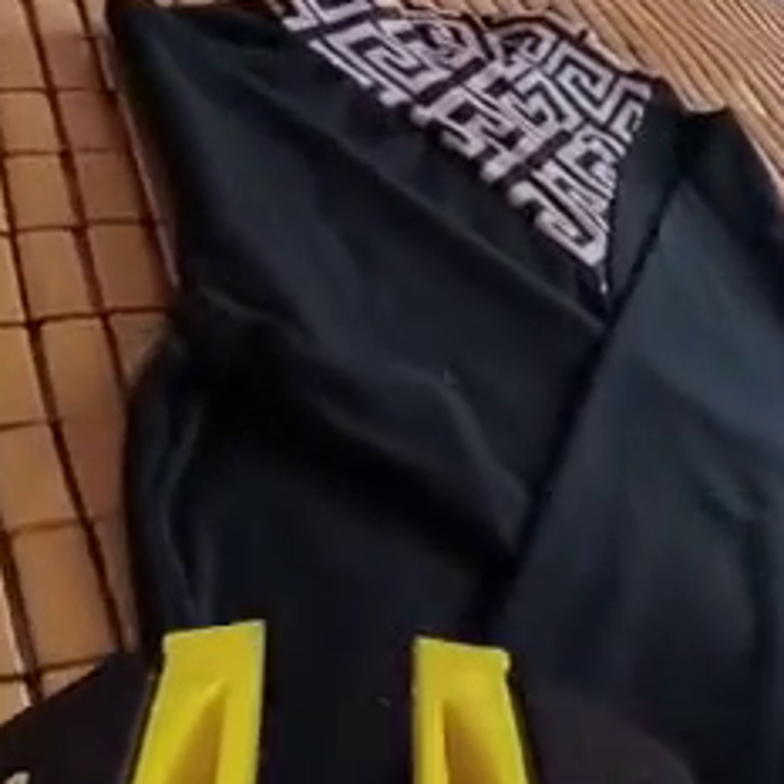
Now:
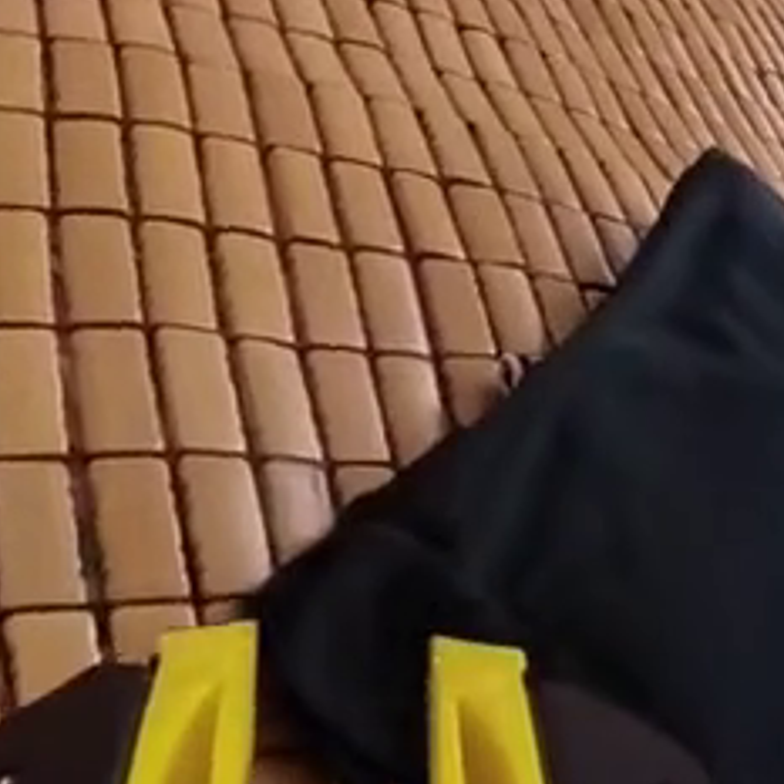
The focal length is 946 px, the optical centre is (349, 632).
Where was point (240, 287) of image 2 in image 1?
hidden
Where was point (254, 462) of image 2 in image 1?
out of view
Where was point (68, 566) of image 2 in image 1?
out of view
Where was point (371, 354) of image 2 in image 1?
out of view
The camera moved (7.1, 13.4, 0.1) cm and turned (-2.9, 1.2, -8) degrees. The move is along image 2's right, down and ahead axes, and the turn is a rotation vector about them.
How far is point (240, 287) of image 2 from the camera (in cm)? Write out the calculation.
Match in image 1: hidden, so can't triangulate
Estimated depth ≈ 26.5 cm
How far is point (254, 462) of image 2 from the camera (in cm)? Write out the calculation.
Match in image 1: out of view, so can't triangulate
Estimated depth ≈ 24.6 cm
